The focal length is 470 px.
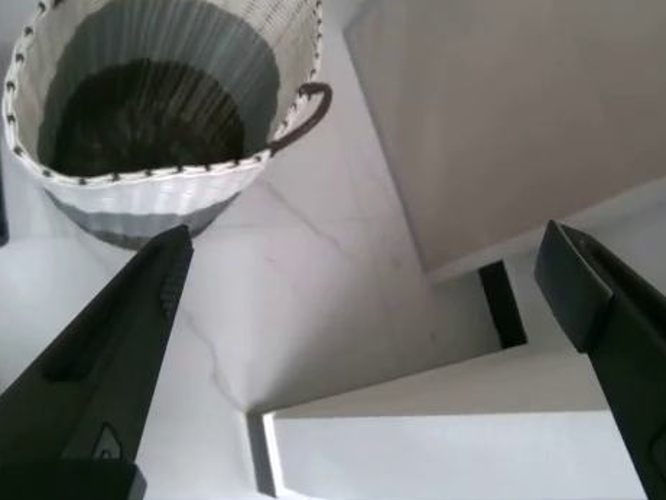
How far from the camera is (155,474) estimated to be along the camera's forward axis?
2.677ft

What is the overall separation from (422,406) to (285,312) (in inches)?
20.01

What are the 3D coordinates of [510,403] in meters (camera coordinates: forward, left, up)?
(0.460, -0.176, -0.152)

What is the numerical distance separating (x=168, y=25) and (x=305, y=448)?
74.6 centimetres

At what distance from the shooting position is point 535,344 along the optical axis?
1.158 metres

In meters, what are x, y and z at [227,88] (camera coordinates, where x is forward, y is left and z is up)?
(0.941, 0.213, 0.326)

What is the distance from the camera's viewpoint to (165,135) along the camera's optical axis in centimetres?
98.3

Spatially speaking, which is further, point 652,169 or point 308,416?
point 652,169

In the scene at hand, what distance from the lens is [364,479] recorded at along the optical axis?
0.599 m

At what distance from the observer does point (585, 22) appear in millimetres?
894

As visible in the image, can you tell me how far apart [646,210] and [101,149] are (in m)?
1.065

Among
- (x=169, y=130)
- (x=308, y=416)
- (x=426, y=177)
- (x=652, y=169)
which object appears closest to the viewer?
(x=308, y=416)

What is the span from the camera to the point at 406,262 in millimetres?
1234

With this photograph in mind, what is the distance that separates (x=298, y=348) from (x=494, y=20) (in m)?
0.845

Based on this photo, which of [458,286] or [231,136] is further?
[458,286]

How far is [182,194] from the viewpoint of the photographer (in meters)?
0.583

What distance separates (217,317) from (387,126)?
70.6 centimetres

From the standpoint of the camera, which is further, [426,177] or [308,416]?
[426,177]

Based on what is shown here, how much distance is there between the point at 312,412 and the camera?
2.534 feet

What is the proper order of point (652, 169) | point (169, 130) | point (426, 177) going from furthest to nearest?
1. point (426, 177)
2. point (169, 130)
3. point (652, 169)

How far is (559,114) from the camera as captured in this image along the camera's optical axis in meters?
0.948

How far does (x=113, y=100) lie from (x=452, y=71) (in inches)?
30.10

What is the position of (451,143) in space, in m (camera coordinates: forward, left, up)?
(1.148, -0.292, 0.261)
